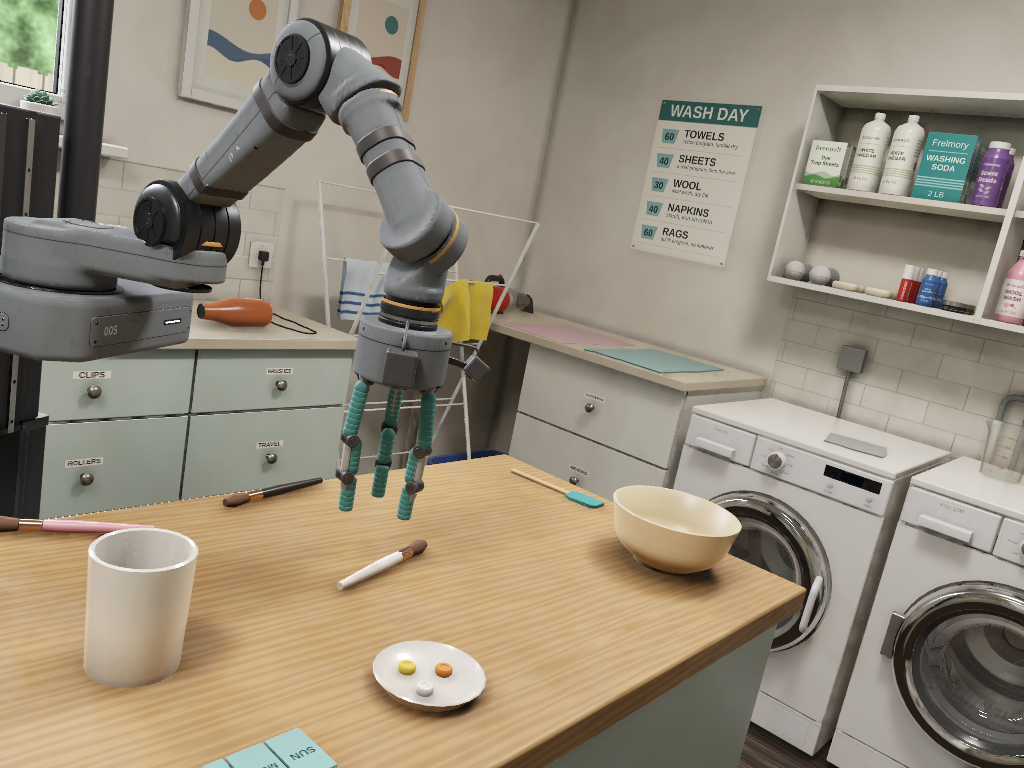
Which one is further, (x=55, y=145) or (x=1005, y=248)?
(x=1005, y=248)

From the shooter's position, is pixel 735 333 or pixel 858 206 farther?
pixel 735 333

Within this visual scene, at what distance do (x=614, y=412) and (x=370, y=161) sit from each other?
1.925m

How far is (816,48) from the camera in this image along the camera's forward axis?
2784mm

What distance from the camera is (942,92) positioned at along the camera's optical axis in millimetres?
2319

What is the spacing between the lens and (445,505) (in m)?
1.147

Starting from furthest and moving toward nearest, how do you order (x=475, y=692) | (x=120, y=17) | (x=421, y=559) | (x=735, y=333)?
(x=735, y=333)
(x=120, y=17)
(x=421, y=559)
(x=475, y=692)

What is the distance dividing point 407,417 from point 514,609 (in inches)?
100.00

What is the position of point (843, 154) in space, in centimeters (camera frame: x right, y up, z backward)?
(103.0, 71.3, -253.9)

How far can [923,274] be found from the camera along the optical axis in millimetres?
2492

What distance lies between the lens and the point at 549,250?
356.2cm

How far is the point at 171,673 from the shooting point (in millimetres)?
661

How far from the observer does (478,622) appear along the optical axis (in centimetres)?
84.0

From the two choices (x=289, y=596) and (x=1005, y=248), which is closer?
(x=289, y=596)

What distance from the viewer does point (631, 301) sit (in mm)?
3296

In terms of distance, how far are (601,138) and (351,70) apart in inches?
104.55

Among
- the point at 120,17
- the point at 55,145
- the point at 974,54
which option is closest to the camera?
the point at 55,145

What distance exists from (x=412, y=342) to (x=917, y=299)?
81.06 inches

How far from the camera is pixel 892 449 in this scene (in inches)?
93.76

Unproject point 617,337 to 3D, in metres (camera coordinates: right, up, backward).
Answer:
(0.420, 0.185, -3.251)

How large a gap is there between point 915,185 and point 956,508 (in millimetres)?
975

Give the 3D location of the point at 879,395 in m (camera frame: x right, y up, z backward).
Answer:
(1.205, -0.038, -2.681)

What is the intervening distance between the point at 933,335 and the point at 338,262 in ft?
6.543
